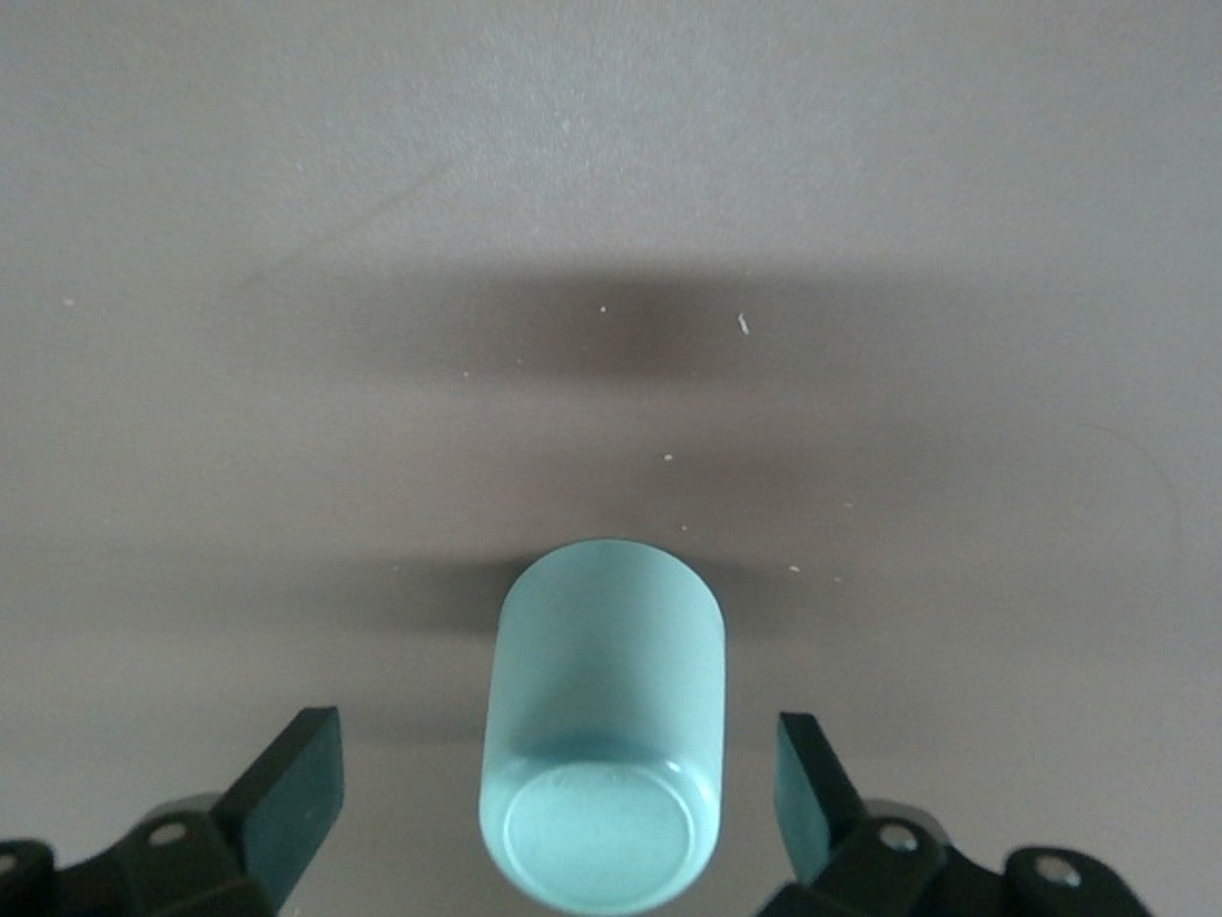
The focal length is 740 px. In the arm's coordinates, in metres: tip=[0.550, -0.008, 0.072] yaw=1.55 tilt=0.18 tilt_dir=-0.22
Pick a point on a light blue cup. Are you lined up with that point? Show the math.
Light blue cup: pixel (600, 793)
Spot straight below the gripper: (567, 730)
Offset right in the picture ≈ 0.007 m
Offset up in the picture ≈ -0.009 m
Picture right, in the arm's axes = (cos(yaw), sin(yaw)) = (cos(1.55), sin(1.55)) = (0.021, 1.000)
Picture up, in the arm's axes = (-sin(yaw), cos(yaw)) = (-1.000, 0.021)
Move = offset right · picture right + offset up · picture up = 0.007 · (0.021, 1.000) + (-0.009) · (-1.000, 0.021) = (0.009, 0.007) m
Goal = tip + move = (0.550, -0.008) + (0.009, 0.007) = (0.559, -0.001) m
Distance to move = √(0.009² + 0.007²) = 0.011 m
Lined up (within 0.02 m)? 0.011 < 0.02, so yes
